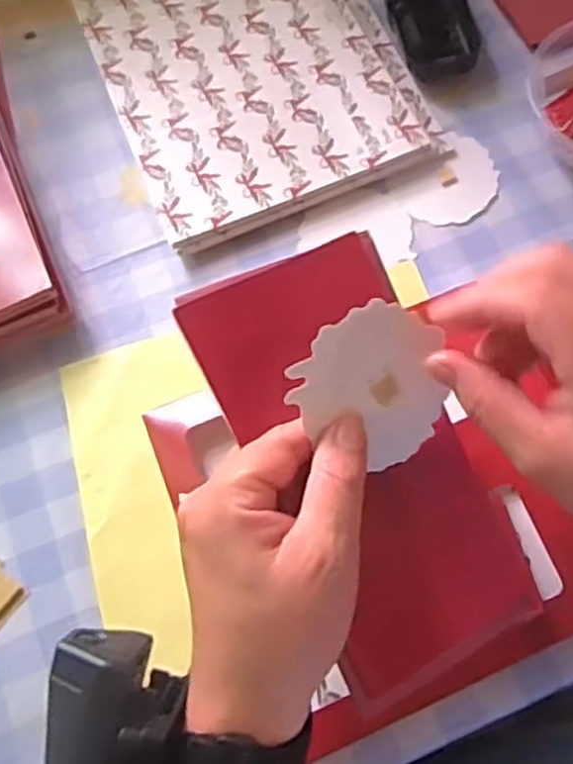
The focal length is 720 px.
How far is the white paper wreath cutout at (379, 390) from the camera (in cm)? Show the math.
Opposite edges: (394, 302), (313, 441)
Real size ≈ 6.5 cm
Apparent size = √((394 − 313)² + (441 − 302)²) = 161 px
Distance from the camera = focal length × real size / apparent size = 720 × 6.5 / 161 = 29.1 cm
